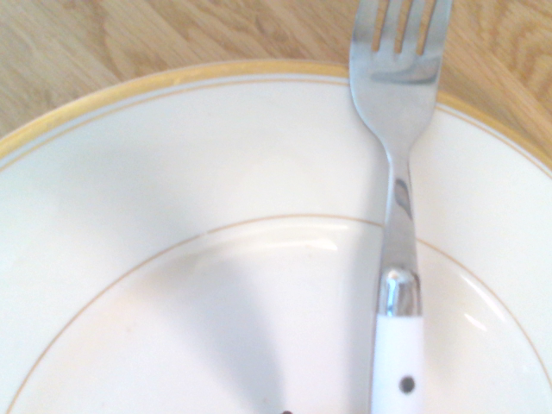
closest between pixel 463,197 and pixel 524,84 ... Pixel 463,197.
depth at pixel 266,294 ... 6.0 in.
estimated depth of pixel 198,390 ... 5.7 in.
pixel 337,204 distance from viewpoint ... 6.1 in.
pixel 507,180 depth value ... 6.2 in.
depth reading for pixel 6,211 ... 4.9 in.
